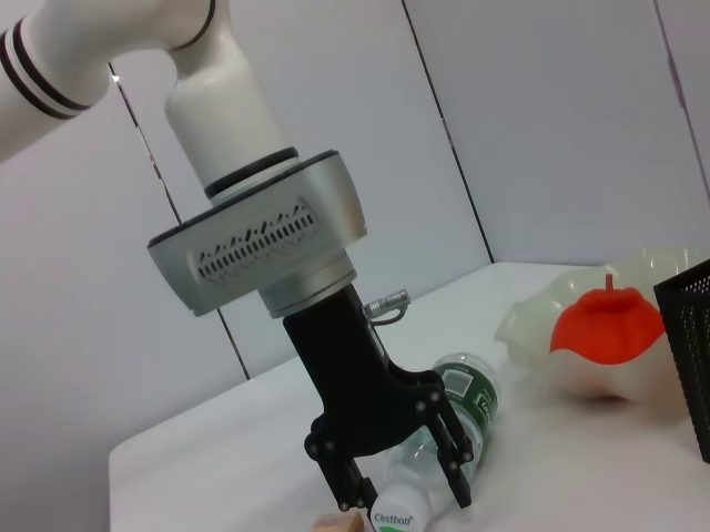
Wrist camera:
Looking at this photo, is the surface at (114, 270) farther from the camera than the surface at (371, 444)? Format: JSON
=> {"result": true}
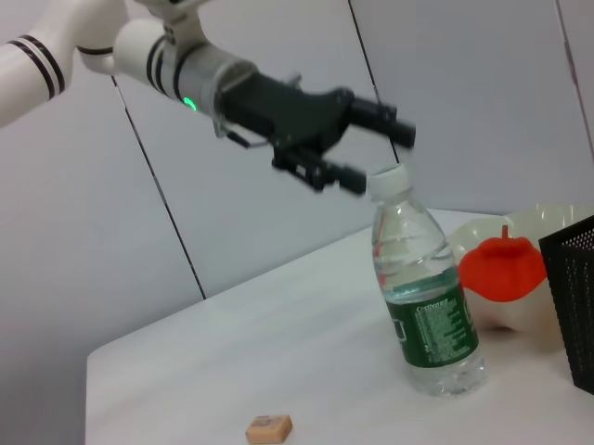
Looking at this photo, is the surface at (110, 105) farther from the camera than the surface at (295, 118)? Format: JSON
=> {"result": true}
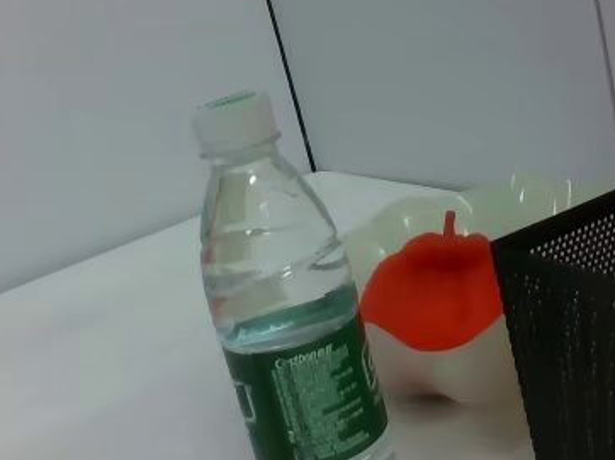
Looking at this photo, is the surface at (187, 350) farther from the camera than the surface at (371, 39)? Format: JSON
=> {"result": false}
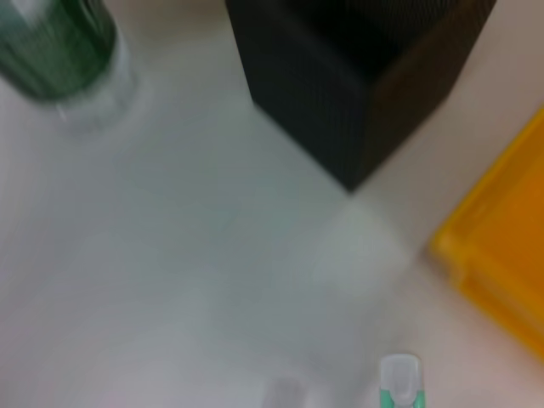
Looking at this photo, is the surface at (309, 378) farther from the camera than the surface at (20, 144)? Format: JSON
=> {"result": false}
